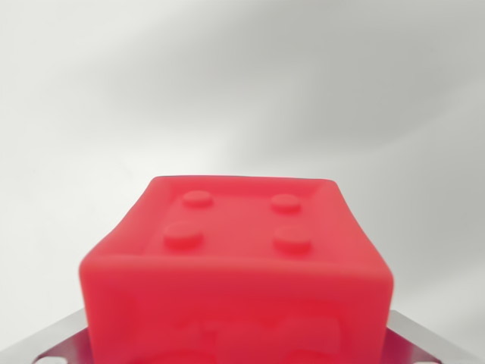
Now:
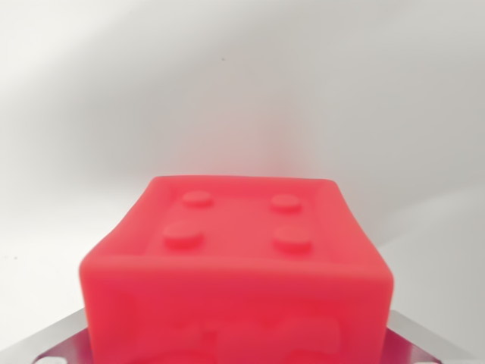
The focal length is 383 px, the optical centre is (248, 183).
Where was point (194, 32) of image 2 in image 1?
[145, 31]
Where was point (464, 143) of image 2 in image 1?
[306, 103]
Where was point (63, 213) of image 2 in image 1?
[65, 141]
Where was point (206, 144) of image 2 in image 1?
[153, 99]
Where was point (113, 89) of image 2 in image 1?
[97, 64]
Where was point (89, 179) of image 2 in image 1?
[82, 119]
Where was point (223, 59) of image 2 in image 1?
[162, 48]
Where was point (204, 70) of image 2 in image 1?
[151, 54]
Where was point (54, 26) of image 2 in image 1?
[64, 26]
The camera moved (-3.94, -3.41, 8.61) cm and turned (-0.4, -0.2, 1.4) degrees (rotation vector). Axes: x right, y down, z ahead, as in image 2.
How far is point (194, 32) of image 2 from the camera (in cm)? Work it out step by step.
Same point in image 1: (145, 31)
Lens distortion: small
Corrected for the turn = (145, 31) rotated by (0.4, 0.2, -1.4) degrees = (142, 31)
Parallax in x = 142 − 194 = -52 px
Pixels from centre = 142 − 248 = -106 px
Depth = (focal length × move right − pixels from centre × move ahead) ÷ parallax = (383 × (-3.94) − (-106) × 8.61) ÷ (-52) = (-1509.02 − (-912.66)) ÷ (-52) = -596.36 ÷ (-52) = 11.5 cm
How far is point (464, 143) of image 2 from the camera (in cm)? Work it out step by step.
Same point in image 1: (306, 103)
Lens distortion: small
Corrected for the turn = (306, 103) rotated by (0.4, 0.2, -1.4) degrees = (305, 99)
Parallax in x = 305 − 464 = -159 px
Pixels from centre = 305 − 248 = 57 px
Depth = (focal length × move right − pixels from centre × move ahead) ÷ parallax = (383 × (-3.94) − 57 × 8.61) ÷ (-159) = (-1509.02 − 490.77) ÷ (-159) = -1999.79 ÷ (-159) = 12.6 cm
